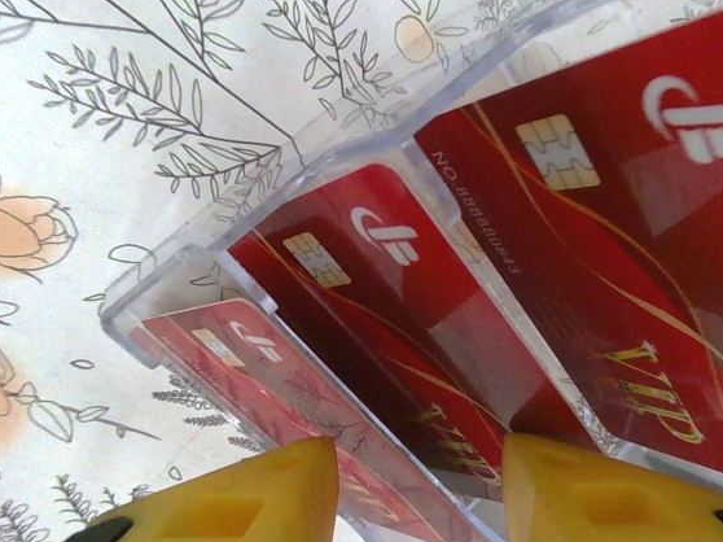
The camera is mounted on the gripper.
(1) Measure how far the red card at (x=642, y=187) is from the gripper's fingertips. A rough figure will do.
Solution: Estimated at 61 mm.
